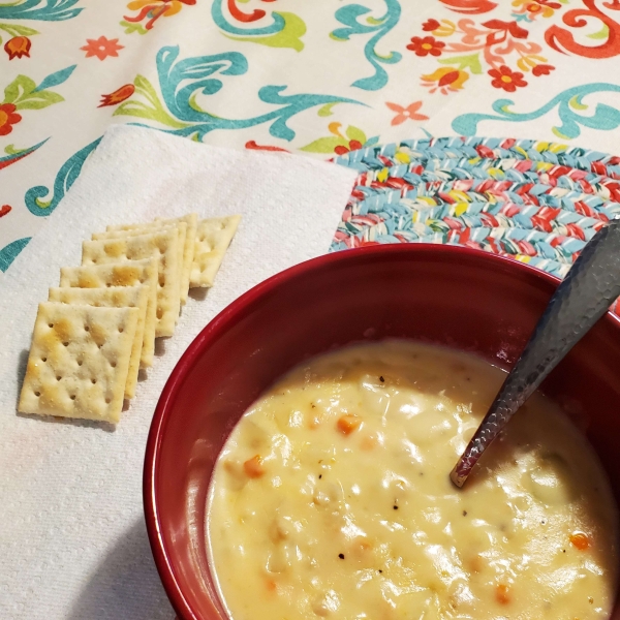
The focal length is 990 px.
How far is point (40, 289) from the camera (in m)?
0.468
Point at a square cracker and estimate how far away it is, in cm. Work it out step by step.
Pixel: (79, 362)
Edge pixels: (50, 414), (107, 308)
Size in the image = √((107 − 50)² + (414 − 308)²) = 120 px
Actual size ≈ 5.3 cm
Distance from the camera = focal length × actual size / size in the image = 990 × 5.3 / 120 = 43.7 cm
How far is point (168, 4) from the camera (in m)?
0.597
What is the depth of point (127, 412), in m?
0.433
